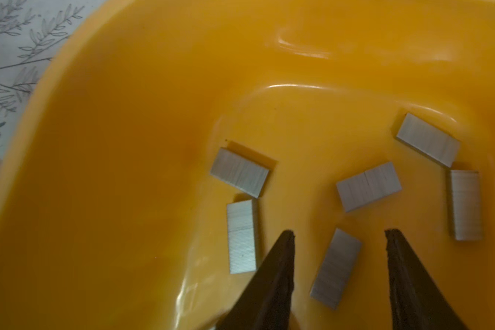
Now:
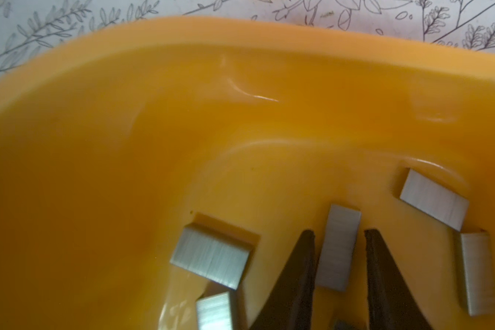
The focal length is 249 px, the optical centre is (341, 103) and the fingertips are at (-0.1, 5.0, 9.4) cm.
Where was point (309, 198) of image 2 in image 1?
[320, 135]
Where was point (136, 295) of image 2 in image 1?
[183, 192]
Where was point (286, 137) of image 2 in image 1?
[303, 80]
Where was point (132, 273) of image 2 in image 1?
[181, 174]
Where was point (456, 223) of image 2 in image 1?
[447, 160]
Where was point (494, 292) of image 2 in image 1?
[481, 223]
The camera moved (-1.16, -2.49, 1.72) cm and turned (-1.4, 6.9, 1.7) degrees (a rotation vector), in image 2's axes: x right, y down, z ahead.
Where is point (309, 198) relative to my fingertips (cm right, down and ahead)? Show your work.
In image 1: (320, 135)
Lens distortion: small
Without the rotation = (320, 135) rotated by (1.4, -6.9, -1.7) degrees = (290, 130)
Shift in y = 130 - 198 = -68 px
Pixels from centre = 130 - 103 = 27 px
Depth = (focal length × move down - pixels from centre × move ahead) / shift = (249 × (-2.49) - 27 × 1.72) / (-68) = (-620.01 - 46.44) / (-68) = -666.45 / (-68) = 9.8 cm
Right of the camera ≈ -1.2 cm
Down from the camera ≈ 3.5 cm
From the fingertips = (right, down, depth) - fingertips = (-1.2, 3.5, 9.8) - (-0.1, 5.0, 9.4) = (-1.1, -1.5, 0.4) cm
Would closing now pinch that exact spot? maybe
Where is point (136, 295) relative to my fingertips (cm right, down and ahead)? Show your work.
In image 1: (183, 192)
Lens distortion: small
Without the rotation = (183, 192) rotated by (1.4, -6.9, -1.7) degrees = (142, 198)
Shift in y = 198 - 295 = -97 px
Pixels from centre = 198 - 103 = 95 px
Depth = (focal length × move down - pixels from centre × move ahead) / shift = (249 × (-2.49) - 95 × 1.72) / (-97) = (-620.01 - 163.4) / (-97) = -783.41 / (-97) = 8.1 cm
Right of the camera ≈ -6.7 cm
Down from the camera ≈ 5.9 cm
From the fingertips = (right, down, depth) - fingertips = (-6.7, 5.9, 8.1) - (-0.1, 5.0, 9.4) = (-6.6, 0.9, -1.3) cm
Would closing now pinch that exact spot? no
